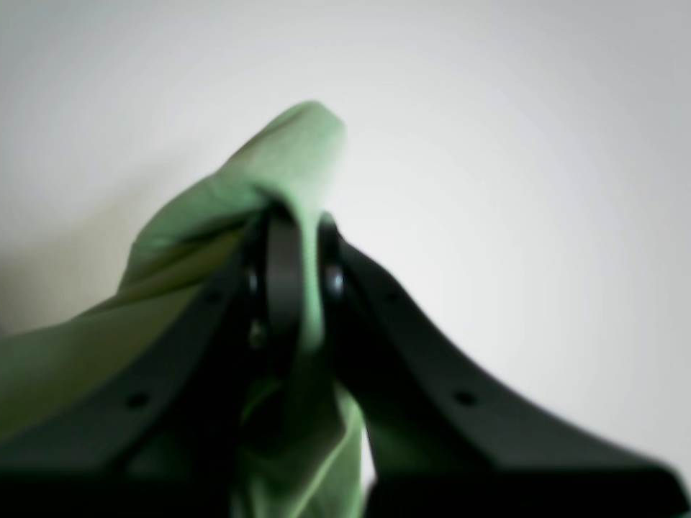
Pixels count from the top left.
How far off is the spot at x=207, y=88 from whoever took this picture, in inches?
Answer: Maybe 19.2 in.
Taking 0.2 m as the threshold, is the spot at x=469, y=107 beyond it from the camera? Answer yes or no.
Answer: yes
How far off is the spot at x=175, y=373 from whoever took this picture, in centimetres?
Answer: It's about 6.2 cm away.
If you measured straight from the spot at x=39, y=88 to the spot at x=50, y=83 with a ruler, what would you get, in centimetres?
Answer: 1.8 cm or so.
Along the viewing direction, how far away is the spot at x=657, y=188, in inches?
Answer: Around 19.6 in.
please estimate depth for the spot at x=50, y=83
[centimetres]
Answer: About 48.2 cm.
